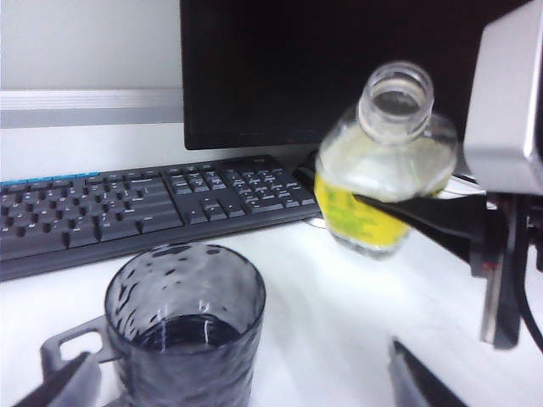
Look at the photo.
If you sort the bottle @ (389, 152) and the cup by negative x ascending, which is at index 0, the cup or the bottle @ (389, 152)?
the bottle
In the camera image, does the cup fail to be on the gripper's right?
yes
Want the black keyboard @ (64, 220) farther from the image centre? Push it from which side, left or right?
right
If the photo is revealed on screen with an upward wipe, which of the bottle @ (389, 152) or the cup shows up first?
the cup
If the image were displayed upside down on a monitor, which of the cup or the bottle @ (389, 152) would a viewer see further down the screen?
the bottle
